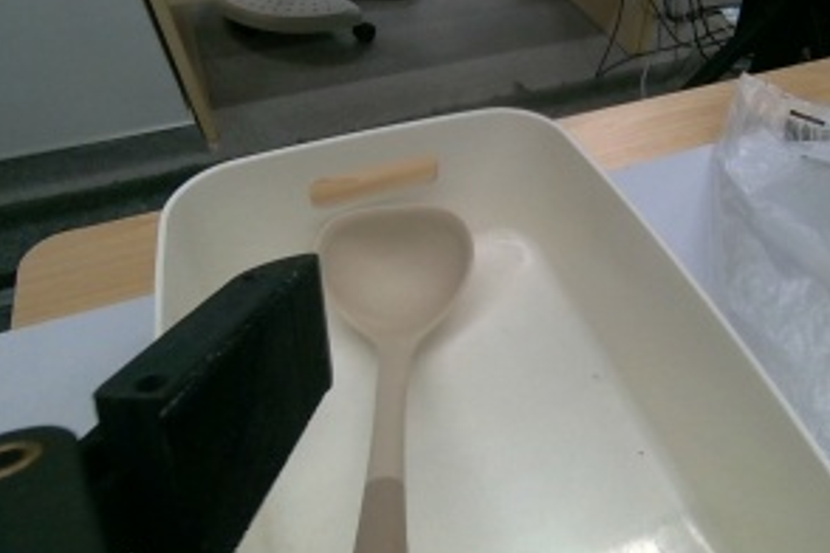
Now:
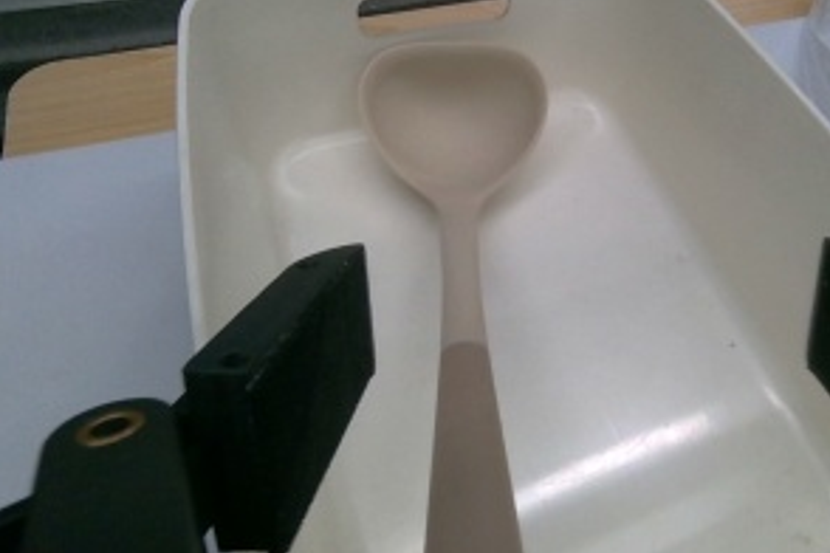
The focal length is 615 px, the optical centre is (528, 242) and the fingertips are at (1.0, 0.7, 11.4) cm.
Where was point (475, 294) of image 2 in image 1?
[399, 431]
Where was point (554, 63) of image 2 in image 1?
[484, 211]
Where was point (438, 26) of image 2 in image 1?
[380, 193]
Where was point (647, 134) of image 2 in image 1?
[565, 267]
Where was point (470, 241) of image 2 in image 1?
[400, 381]
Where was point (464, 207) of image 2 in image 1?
[399, 349]
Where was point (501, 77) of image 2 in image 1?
[433, 232]
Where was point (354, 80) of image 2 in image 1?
[309, 243]
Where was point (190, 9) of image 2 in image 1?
[167, 212]
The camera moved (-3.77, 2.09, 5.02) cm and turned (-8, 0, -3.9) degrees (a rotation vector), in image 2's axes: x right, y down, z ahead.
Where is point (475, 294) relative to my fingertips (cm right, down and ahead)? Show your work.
In image 1: (399, 431)
Lens distortion: small
With the camera's turn undone = (399, 431) rotated by (8, 0, 3.9) degrees = (394, 332)
Parallax in x = 394 - 475 = -81 px
Pixels from centre = 394 - 528 = -134 px
Depth = (focal length * move right - pixels from centre * move ahead) / parallax = (615 * (-3.77) - (-134) * 5.02) / (-81) = (-2318.55 - (-672.68)) / (-81) = -1645.87 / (-81) = 20.3 cm
Right of the camera = (x - centre x) * depth / focal length = (475 - 528) * 20.3 / 615 = -1.7 cm
Down from the camera = (y - centre y) * depth / focal length = (294 - 242) * 20.3 / 615 = 1.7 cm
Offset = (right, down, depth) - fingertips = (-1.7, 1.7, 20.3) - (1.0, 0.7, 11.4) = (-2.7, 1.0, 8.9) cm
Between the fingers? no
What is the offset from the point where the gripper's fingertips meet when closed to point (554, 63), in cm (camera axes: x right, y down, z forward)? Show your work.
In image 1: (484, 211)
Lens distortion: small
With the camera's turn undone = (484, 211) rotated by (8, 0, 3.9) degrees = (488, 121)
Parallax in x = 488 - 554 = -66 px
Pixels from centre = 488 - 528 = -40 px
Depth = (focal length * move right - pixels from centre * move ahead) / parallax = (615 * (-3.77) - (-40) * 5.02) / (-66) = (-2318.55 - (-200.8)) / (-66) = -2117.75 / (-66) = 32.1 cm
Right of the camera = (x - centre x) * depth / focal length = (554 - 528) * 32.1 / 615 = 1.4 cm
Down from the camera = (y - centre y) * depth / focal length = (63 - 242) * 32.1 / 615 = -9.3 cm
Offset = (right, down, depth) - fingertips = (1.4, -9.3, 32.1) - (1.0, 0.7, 11.4) = (0.4, -10.0, 20.7) cm
Between the fingers? no
